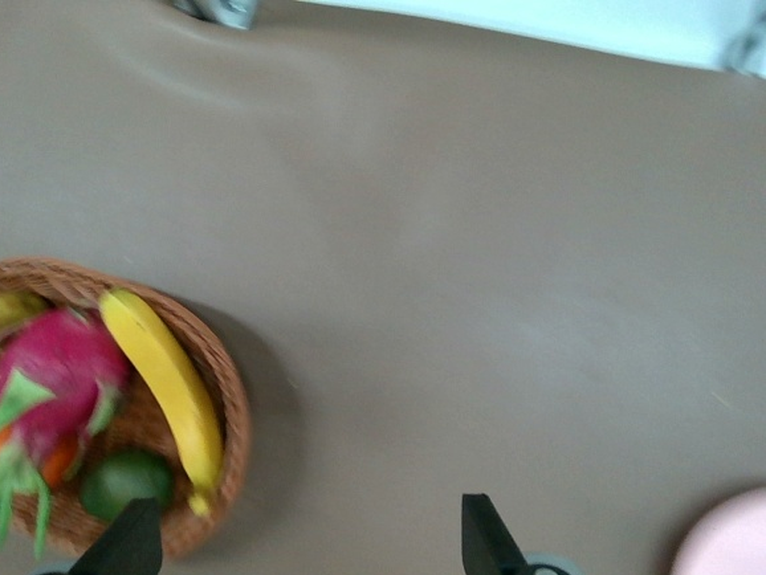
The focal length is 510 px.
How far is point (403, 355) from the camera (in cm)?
47.3
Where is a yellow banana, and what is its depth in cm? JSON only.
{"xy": [164, 384], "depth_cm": 43.5}
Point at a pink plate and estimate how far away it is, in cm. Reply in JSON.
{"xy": [729, 557], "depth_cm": 41.3}
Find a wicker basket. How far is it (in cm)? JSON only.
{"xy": [37, 270], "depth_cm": 46.8}
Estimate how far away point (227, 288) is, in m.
0.503
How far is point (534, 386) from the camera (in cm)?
45.3
